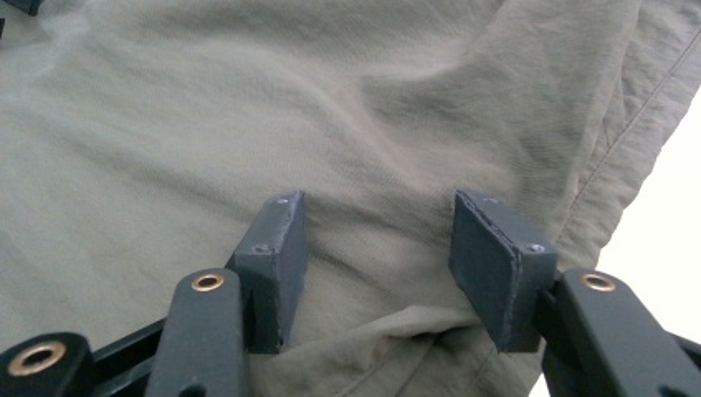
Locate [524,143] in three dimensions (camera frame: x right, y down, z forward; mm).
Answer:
(66, -21, 135)

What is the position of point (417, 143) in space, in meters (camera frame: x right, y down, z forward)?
(0.028, -0.023, 0.150)

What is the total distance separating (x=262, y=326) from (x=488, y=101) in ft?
0.41

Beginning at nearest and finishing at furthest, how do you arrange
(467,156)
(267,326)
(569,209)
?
(267,326), (569,209), (467,156)

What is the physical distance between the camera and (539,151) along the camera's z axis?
0.428 ft

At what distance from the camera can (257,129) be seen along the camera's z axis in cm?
16.3

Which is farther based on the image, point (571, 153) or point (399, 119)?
point (399, 119)

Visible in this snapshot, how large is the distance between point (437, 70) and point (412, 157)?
0.152 ft

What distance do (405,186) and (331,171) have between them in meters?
0.03

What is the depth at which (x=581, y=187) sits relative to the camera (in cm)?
12.1

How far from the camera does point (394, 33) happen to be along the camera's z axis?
0.17 m

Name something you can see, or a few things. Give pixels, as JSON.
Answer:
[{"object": "shorts", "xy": [248, 106]}]

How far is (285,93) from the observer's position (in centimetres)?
16.8

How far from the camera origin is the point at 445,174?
0.14m

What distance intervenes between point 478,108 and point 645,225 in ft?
0.23

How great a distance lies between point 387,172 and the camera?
0.14 m

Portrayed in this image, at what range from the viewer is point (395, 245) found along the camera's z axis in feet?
0.42

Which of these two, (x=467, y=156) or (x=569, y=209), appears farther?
(x=467, y=156)
